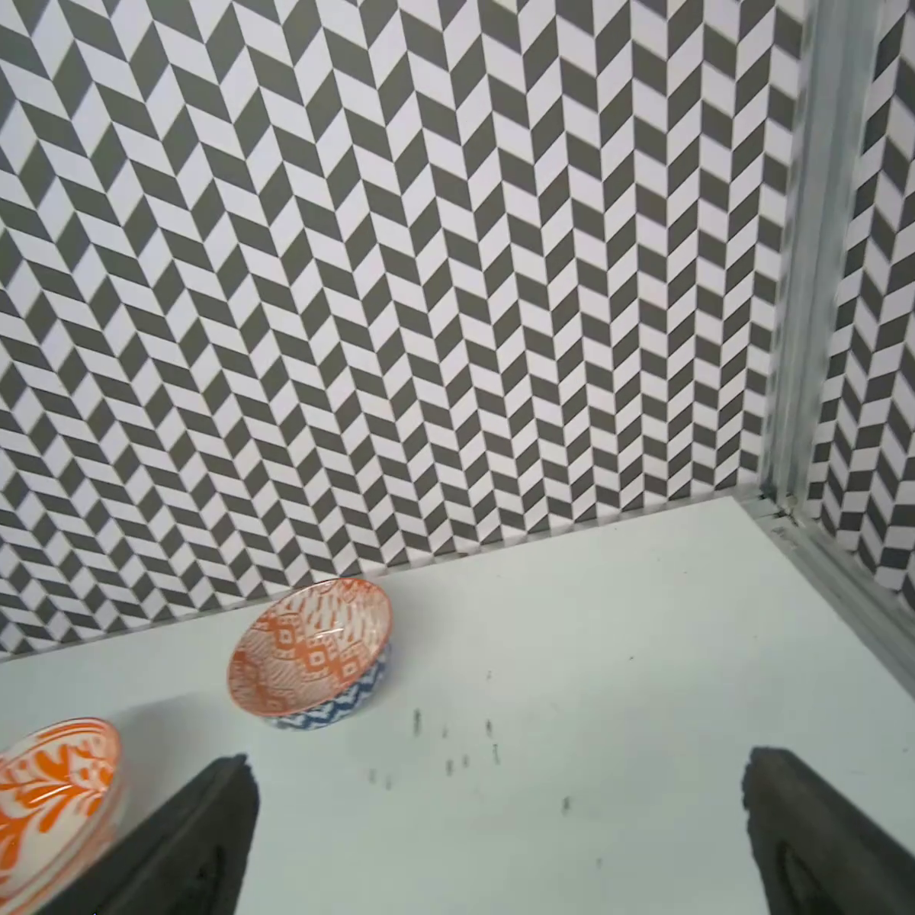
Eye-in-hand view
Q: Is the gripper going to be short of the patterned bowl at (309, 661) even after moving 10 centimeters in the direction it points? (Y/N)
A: Y.
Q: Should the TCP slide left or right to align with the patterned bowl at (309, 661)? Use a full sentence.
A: From the hand's current position, the patterned bowl at (309, 661) is to the left.
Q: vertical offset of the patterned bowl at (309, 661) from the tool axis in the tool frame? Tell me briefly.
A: It's 21.6 centimeters down.
